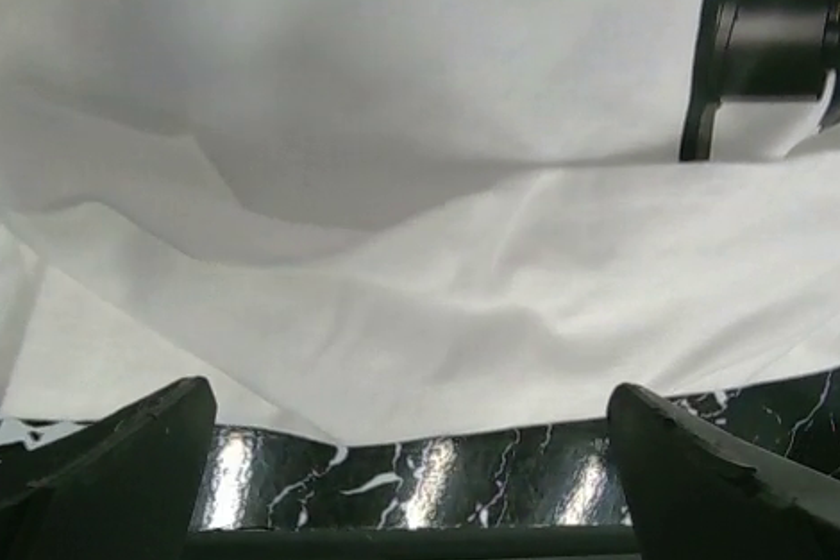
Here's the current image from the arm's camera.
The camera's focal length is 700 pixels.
What side-to-side motion aligns the claw with the cloth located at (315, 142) in inches?

left 1.1

how far ahead along the gripper direction is the cloth
I need it in inches. Just the number.

3.0

